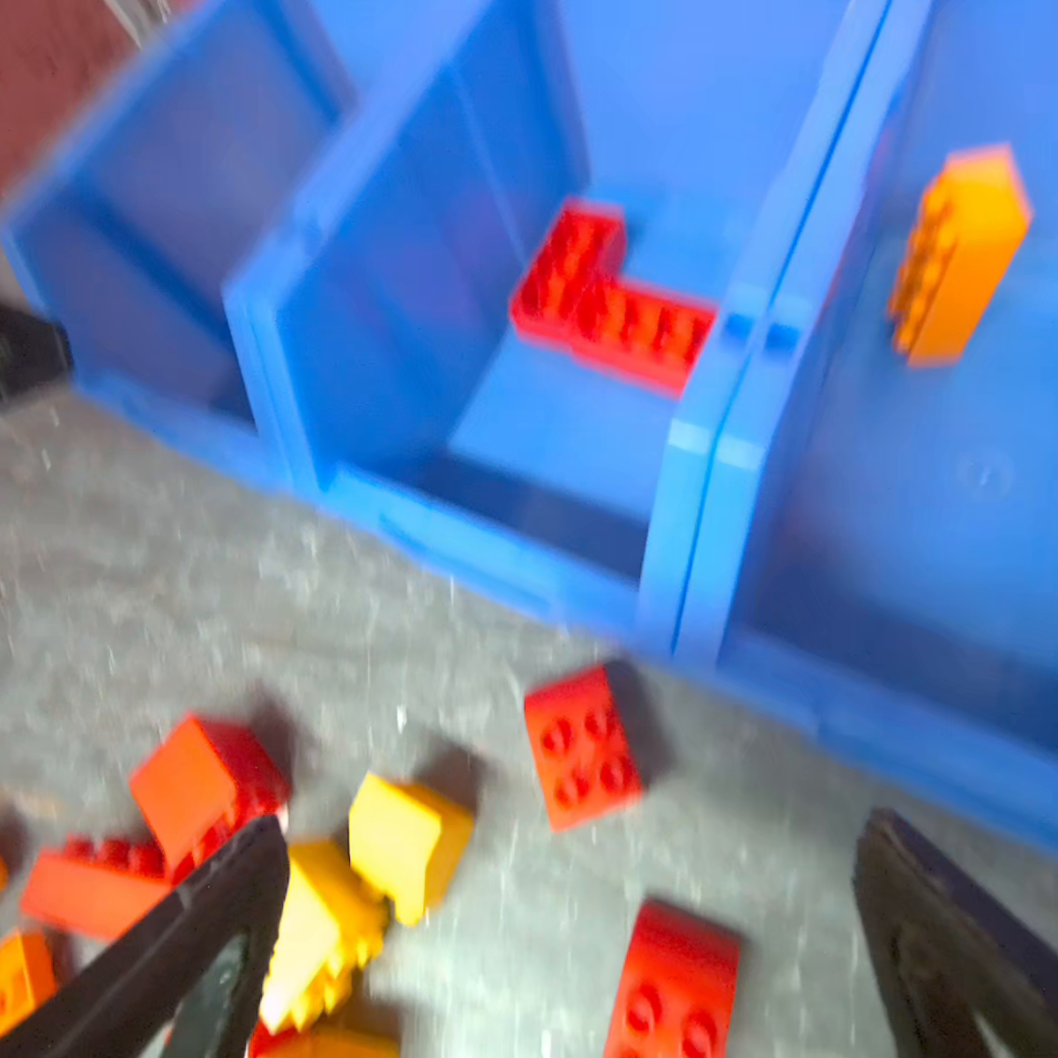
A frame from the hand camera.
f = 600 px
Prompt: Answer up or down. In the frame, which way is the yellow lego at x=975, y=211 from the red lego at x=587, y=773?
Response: up

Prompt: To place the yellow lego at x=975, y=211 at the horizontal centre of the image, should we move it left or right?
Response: left

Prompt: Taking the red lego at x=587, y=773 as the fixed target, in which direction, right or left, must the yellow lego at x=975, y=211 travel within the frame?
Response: left

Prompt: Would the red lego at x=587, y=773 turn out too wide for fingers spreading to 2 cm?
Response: yes

